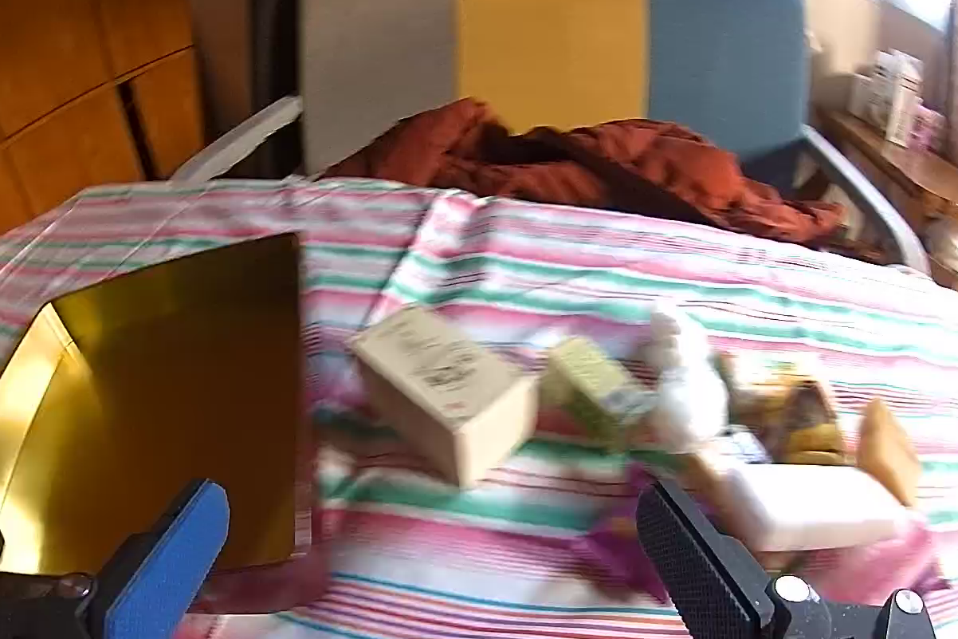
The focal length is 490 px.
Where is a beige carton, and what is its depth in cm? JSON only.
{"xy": [446, 398], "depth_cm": 24.0}
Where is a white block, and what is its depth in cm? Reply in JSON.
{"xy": [813, 506], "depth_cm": 16.4}
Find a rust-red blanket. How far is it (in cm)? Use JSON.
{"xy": [594, 163], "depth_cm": 56.0}
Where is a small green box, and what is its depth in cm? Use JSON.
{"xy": [590, 390], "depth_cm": 26.8}
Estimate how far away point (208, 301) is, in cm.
40.2
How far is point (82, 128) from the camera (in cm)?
90.3
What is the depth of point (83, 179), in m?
0.94
